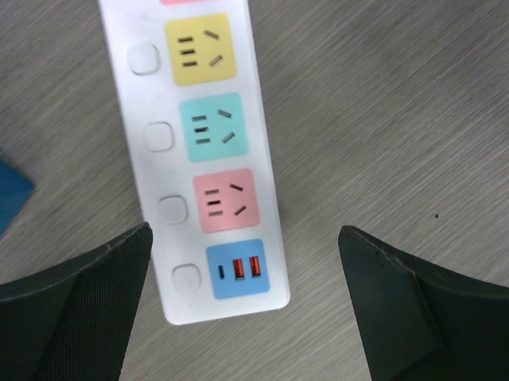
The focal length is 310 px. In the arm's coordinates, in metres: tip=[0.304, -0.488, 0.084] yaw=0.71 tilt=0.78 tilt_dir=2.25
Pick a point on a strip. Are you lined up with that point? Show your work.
Strip: pixel (203, 151)
Where the gripper would land if it went straight down: (246, 218)
Offset right in the image ≈ -0.023 m
Offset up in the image ≈ 0.039 m
Image right, in the arm's axes = (cos(yaw), sin(yaw)) = (cos(0.71), sin(0.71)) = (0.758, 0.652)
Image up, in the arm's axes = (-sin(yaw), cos(yaw)) = (-0.652, 0.758)
Move = offset right × image right + offset up × image up = -0.023 × (0.758, 0.652) + 0.039 × (-0.652, 0.758) = (-0.043, 0.015) m
Goal = tip + move = (0.304, -0.488) + (-0.043, 0.015) = (0.261, -0.473) m
Distance to move = √((-0.043)² + 0.015²) = 0.046 m
Lined up (within 0.02 m)? 0.046 ≥ 0.02, so no
